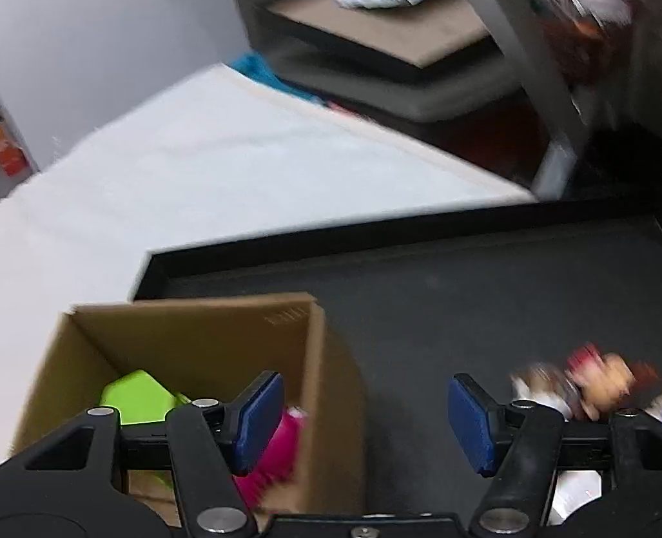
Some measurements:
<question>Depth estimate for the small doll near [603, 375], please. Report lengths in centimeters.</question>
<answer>Roughly 21.4 centimeters</answer>
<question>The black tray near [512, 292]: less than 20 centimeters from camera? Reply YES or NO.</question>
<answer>NO</answer>
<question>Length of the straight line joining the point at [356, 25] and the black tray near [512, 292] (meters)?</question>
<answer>Roughly 0.533 meters</answer>
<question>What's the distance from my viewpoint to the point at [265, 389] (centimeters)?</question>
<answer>Roughly 11.6 centimeters</answer>
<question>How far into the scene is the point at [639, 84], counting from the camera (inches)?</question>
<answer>Roughly 24.3 inches</answer>
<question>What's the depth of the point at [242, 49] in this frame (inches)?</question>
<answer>Roughly 62.4 inches</answer>
